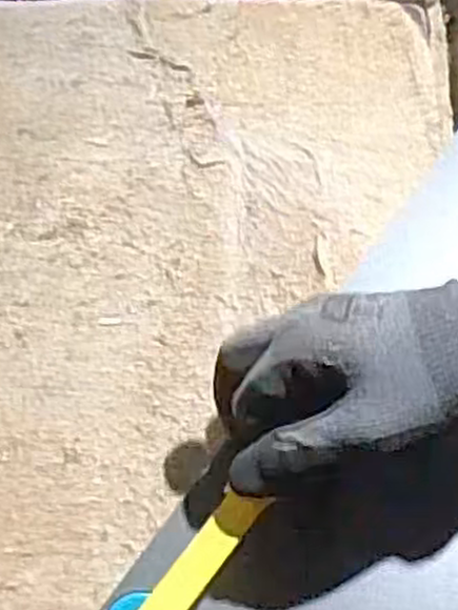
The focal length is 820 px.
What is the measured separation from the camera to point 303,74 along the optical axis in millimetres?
581

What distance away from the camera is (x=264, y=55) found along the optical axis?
23.16 inches

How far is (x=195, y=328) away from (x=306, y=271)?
77 millimetres

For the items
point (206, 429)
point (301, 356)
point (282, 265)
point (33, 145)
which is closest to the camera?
point (301, 356)

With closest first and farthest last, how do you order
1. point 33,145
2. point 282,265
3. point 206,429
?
point 206,429 < point 282,265 < point 33,145

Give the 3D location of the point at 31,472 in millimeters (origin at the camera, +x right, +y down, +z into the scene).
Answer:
(-108, 92, 444)

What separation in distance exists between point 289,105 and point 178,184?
9.8cm

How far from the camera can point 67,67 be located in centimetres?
59.0

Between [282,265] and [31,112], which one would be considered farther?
[31,112]

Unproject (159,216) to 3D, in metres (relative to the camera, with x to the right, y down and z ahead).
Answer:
(-0.044, -0.056, 0.525)

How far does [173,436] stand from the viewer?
1.477 feet

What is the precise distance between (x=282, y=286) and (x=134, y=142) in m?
0.15

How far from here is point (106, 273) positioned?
0.50 m

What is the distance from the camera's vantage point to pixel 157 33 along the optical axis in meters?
0.60

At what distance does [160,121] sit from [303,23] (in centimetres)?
13.2

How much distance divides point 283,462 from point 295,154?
0.26 metres

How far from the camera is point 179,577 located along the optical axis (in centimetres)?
35.7

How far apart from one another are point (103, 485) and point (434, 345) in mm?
204

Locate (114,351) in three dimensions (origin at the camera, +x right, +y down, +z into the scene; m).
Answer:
(-0.067, 0.027, 0.477)

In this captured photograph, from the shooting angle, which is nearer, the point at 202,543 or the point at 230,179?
the point at 202,543

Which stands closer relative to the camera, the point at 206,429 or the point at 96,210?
the point at 206,429

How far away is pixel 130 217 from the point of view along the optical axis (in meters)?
0.52

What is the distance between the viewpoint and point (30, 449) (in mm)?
450
